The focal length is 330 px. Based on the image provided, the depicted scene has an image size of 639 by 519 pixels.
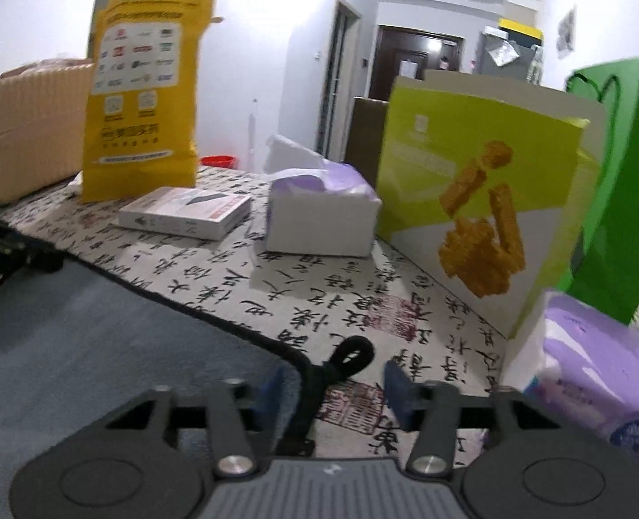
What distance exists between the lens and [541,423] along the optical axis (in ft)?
0.20

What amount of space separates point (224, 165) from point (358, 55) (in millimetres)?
2385

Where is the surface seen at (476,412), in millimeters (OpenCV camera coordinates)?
(43, 41, 76)

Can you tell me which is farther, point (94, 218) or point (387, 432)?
point (94, 218)

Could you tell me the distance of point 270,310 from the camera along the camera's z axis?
0.23 m

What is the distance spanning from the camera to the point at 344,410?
0.16 metres

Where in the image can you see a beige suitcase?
(31, 125)

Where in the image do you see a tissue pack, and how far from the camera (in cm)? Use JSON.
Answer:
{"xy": [608, 383], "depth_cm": 9.4}

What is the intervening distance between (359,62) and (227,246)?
4317 millimetres

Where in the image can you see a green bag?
(621, 183)

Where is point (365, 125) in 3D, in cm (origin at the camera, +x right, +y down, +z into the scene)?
(14.0, -42.7, 98.2)

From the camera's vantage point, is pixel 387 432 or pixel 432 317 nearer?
pixel 387 432

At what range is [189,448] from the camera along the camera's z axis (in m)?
0.11

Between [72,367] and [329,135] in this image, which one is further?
[329,135]

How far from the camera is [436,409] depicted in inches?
2.90

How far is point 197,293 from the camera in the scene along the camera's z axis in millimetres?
234

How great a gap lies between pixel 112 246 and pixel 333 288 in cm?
22.6

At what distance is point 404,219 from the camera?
12.33 inches

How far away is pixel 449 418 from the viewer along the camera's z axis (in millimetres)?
69

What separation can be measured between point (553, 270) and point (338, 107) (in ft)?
12.50
